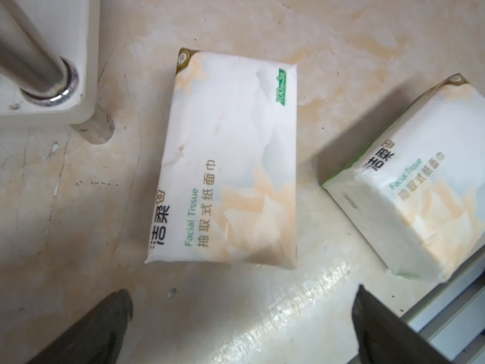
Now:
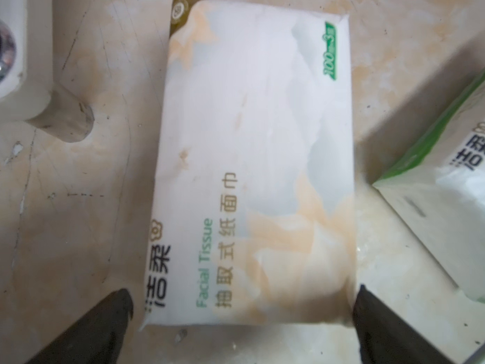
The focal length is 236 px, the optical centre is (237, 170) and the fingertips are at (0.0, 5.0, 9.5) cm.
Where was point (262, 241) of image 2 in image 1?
[229, 204]
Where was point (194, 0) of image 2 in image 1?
[193, 51]
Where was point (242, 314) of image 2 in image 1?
[215, 253]
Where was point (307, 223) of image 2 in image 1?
[260, 194]
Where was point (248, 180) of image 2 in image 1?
[222, 165]
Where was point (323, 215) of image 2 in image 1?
[272, 190]
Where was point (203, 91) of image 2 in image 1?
[196, 109]
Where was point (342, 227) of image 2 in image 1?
[285, 200]
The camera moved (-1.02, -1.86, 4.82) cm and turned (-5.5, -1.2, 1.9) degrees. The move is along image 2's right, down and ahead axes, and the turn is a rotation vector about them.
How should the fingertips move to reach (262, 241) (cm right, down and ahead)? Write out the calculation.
In image 1: (229, 204)
Lens distortion: small
Without the rotation = (229, 204) rotated by (5.5, 1.2, -1.9) degrees = (235, 181)
Disparity in y = 181 - 241 = -60 px
Pixels from centre = 181 - 170 = 11 px
Depth = (focal length · move down - pixels from centre · move ahead) / disparity = (236 · (-1.86) - 11 · 4.82) / (-60) = (-438.96 - 53.02) / (-60) = -491.98 / (-60) = 8.2 cm
Right of the camera ≈ 0.8 cm
Down from the camera ≈ 2.3 cm
Offset = (right, down, depth) - fingertips = (0.8, 2.3, 8.2) - (0.0, 5.0, 9.5) = (0.8, -2.7, -1.3) cm
Would the fingertips close on that exact spot? no
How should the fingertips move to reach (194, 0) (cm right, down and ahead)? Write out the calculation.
In image 1: (193, 51)
Lens distortion: small
Without the rotation = (193, 51) rotated by (5.5, 1.2, -1.9) degrees = (191, 23)
Disparity in y = 23 - 0 = 23 px
Pixels from centre = 23 - 170 = -147 px
Depth = (focal length · move down - pixels from centre · move ahead) / disparity = (236 · (-1.86) - (-147) · 4.82) / 23 = (-438.96 - (-708.54)) / 23 = 269.58 / 23 = 11.7 cm
Right of the camera ≈ -2.2 cm
Down from the camera ≈ -7.9 cm
Offset = (right, down, depth) - fingertips = (-2.2, -7.9, 11.7) - (0.0, 5.0, 9.5) = (-2.2, -12.9, 2.2) cm
Would the fingertips close on that exact spot? no
